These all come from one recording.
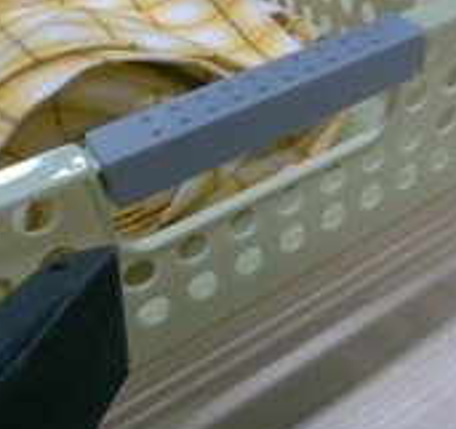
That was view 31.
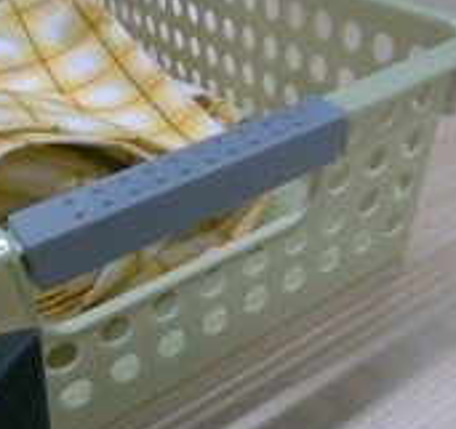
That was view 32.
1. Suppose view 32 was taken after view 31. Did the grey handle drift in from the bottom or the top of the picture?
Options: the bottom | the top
the top
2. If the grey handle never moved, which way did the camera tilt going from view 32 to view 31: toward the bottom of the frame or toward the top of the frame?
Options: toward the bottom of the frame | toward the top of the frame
toward the bottom of the frame
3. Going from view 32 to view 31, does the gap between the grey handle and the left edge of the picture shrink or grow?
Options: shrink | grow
grow
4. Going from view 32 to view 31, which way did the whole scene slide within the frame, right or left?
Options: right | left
right
